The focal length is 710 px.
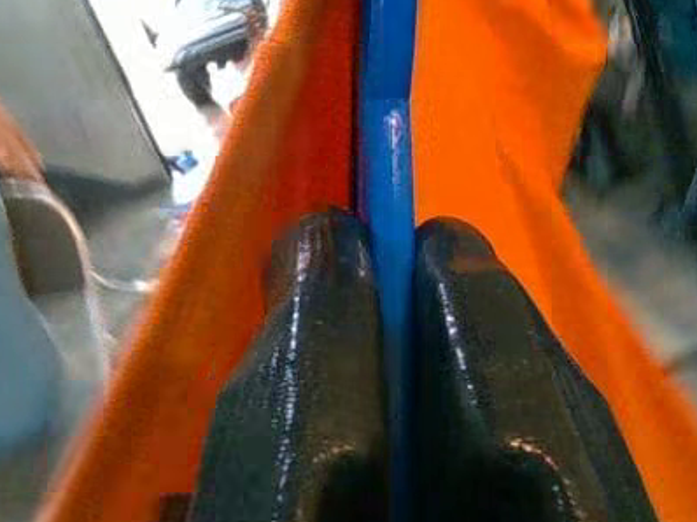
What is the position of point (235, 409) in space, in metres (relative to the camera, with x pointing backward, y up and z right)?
(-0.065, -0.013, -0.010)

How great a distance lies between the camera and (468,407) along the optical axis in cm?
6.5

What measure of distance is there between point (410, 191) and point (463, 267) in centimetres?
1.6

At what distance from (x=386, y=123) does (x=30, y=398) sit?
3.376ft

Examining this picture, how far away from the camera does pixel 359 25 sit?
0.103m

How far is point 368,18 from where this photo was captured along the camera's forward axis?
0.099 meters

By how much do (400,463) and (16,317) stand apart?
101.8 cm

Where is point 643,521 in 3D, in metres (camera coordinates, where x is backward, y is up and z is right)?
(-0.062, -0.022, 0.025)

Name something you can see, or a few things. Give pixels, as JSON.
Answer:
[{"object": "stiff blue hanger", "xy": [387, 28]}]

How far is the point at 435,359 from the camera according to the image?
7.3cm

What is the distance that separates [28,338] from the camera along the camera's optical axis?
38.72 inches

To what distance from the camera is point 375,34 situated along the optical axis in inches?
3.83

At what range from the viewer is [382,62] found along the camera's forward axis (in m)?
0.098

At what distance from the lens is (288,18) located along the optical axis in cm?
10.9
